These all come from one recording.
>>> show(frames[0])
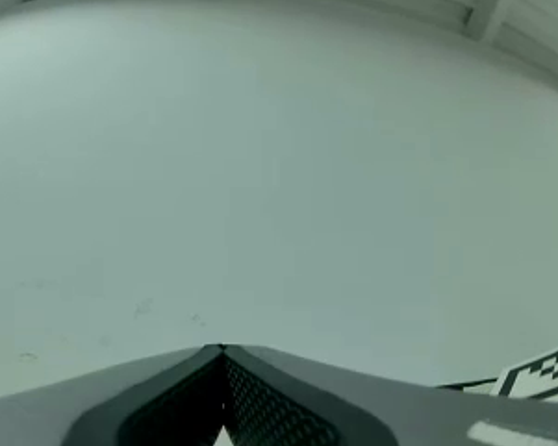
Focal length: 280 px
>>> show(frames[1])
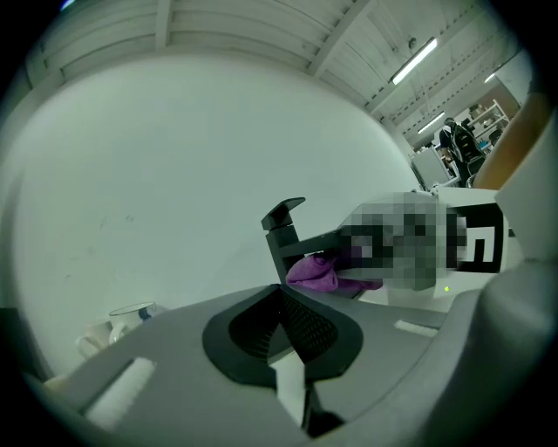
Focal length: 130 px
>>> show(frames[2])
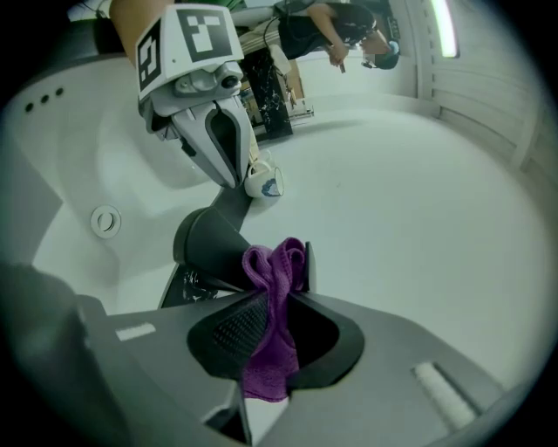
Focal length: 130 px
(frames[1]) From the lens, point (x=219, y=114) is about 13 inches away.
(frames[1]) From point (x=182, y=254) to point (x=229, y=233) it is 4 inches.
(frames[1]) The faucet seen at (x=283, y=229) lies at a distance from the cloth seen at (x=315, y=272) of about 3 inches.
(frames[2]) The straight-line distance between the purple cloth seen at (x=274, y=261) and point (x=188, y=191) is 11 inches.
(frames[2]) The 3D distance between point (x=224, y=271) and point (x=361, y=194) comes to 13 inches.
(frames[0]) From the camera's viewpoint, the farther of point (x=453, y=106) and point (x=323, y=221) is point (x=453, y=106).
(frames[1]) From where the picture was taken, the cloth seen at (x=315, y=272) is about 6 inches away.
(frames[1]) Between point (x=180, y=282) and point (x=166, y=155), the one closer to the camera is point (x=180, y=282).
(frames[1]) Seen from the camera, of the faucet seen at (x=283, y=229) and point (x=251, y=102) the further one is point (x=251, y=102).
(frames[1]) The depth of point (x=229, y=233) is 10 inches.
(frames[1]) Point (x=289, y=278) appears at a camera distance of 7 inches.
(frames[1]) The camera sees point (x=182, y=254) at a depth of 8 inches.
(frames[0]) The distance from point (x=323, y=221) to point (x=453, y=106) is 26 inches.
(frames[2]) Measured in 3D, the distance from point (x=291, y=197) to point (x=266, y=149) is 19 inches.
